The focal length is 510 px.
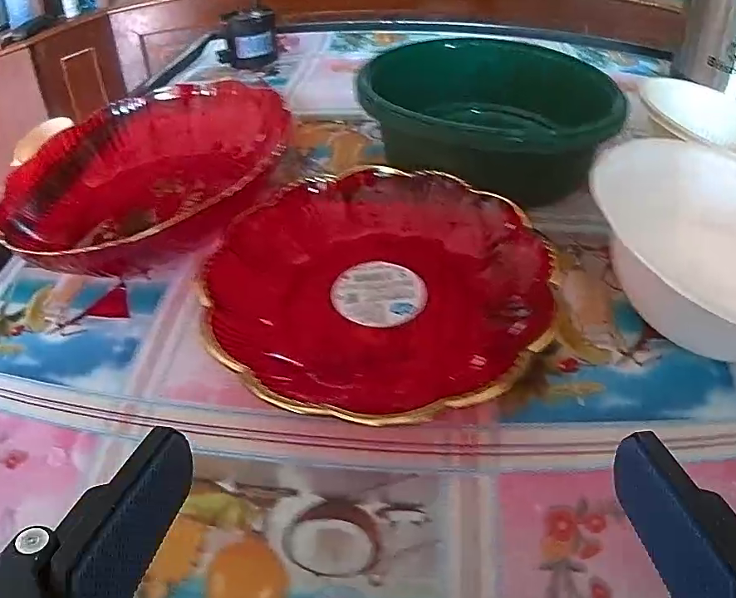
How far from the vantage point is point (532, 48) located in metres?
0.345

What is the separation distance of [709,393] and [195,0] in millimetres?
1363

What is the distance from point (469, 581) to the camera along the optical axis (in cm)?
15.0

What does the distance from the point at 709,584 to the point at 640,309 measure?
0.167 meters

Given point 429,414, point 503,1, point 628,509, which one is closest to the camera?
point 628,509

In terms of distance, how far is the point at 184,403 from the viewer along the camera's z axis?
0.208 meters

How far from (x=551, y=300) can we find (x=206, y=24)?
4.251ft

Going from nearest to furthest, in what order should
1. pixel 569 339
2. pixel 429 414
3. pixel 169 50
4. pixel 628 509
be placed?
pixel 628 509 → pixel 429 414 → pixel 569 339 → pixel 169 50

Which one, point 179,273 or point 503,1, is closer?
point 179,273

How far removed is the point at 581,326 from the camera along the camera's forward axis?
22.7cm

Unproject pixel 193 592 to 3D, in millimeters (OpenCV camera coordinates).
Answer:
(-62, 101, 149)

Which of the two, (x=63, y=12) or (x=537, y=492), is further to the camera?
(x=63, y=12)

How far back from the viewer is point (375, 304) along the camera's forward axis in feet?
0.796

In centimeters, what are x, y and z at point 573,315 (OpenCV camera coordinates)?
(9.9, 0.8, 23.3)

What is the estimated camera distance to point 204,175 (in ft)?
1.093

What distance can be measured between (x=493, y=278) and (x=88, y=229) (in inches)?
10.07

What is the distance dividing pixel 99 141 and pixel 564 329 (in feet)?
1.098

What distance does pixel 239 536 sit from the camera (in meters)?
0.165

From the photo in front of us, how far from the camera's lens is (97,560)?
0.221 ft

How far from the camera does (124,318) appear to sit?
24.5cm

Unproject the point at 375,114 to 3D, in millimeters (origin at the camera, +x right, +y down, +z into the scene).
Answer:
(3, -103, 273)

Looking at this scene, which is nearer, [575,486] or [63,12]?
[575,486]

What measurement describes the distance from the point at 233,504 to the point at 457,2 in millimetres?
1234
